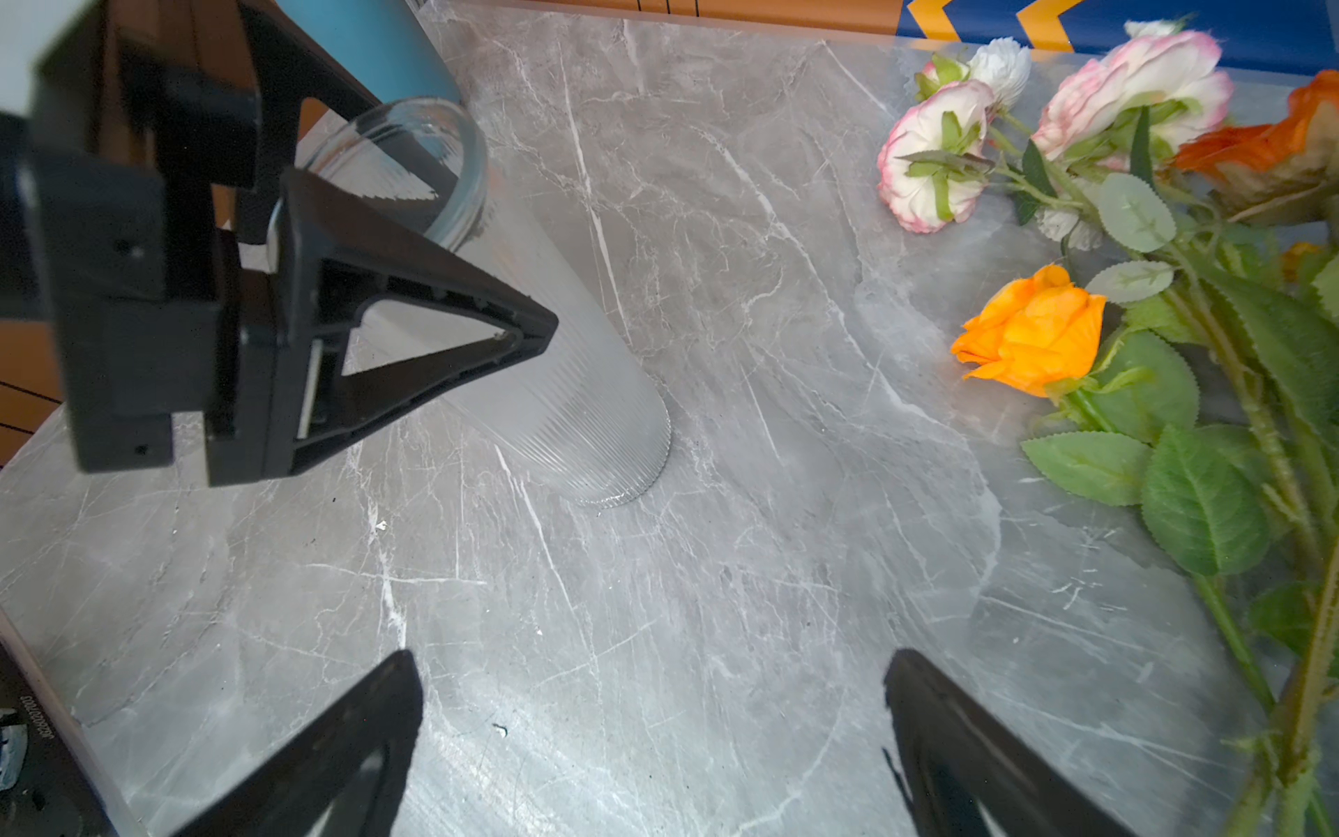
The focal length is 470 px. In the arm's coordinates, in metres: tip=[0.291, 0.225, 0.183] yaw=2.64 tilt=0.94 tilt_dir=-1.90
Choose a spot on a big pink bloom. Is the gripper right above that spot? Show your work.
Big pink bloom: at (1160, 68)
Going straight down, the gripper lands at: (722, 656)
Error right in the picture ≈ 0.240 m
Error up in the picture ≈ 0.242 m
Picture right, in the arm's axes = (cos(yaw), sin(yaw)) = (cos(2.64), sin(2.64)) = (-0.877, 0.481)
Picture up, in the arm's axes = (-sin(yaw), cos(yaw)) = (-0.481, -0.877)
Move = error right × picture right + error up × picture up = 0.240 × (-0.877, 0.481) + 0.242 × (-0.481, -0.877) = (-0.327, -0.097) m
New position = tip + move = (0.291, 0.225) + (-0.327, -0.097) = (-0.036, 0.128) m
Distance to move = √((-0.327)² + (-0.097)²) = 0.341 m
Lined up (within 0.02 m)? 0.341 ≥ 0.02, so no
